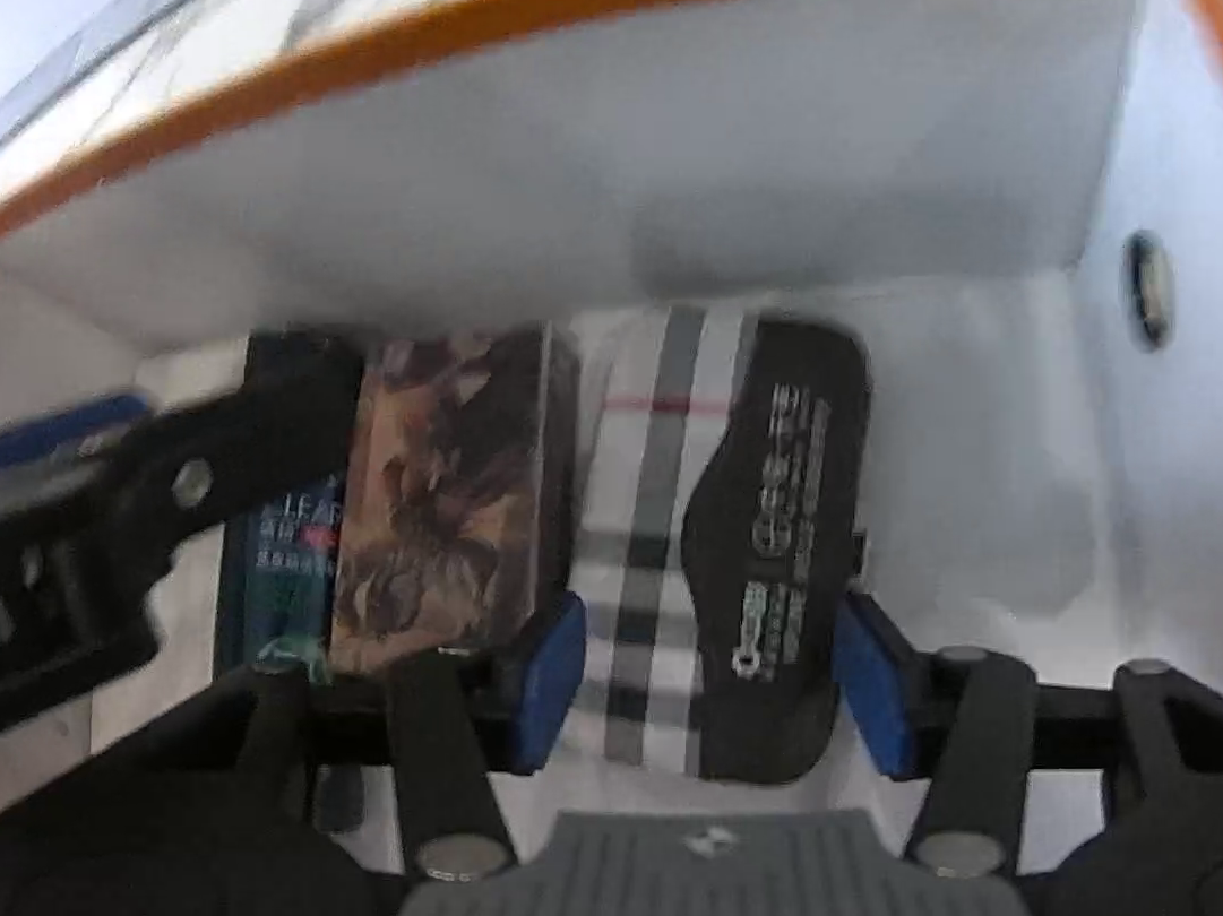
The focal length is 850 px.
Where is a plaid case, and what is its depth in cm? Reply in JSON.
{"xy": [679, 368], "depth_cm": 19.7}
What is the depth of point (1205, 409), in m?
0.124
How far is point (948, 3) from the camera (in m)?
0.121
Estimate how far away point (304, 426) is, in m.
0.127
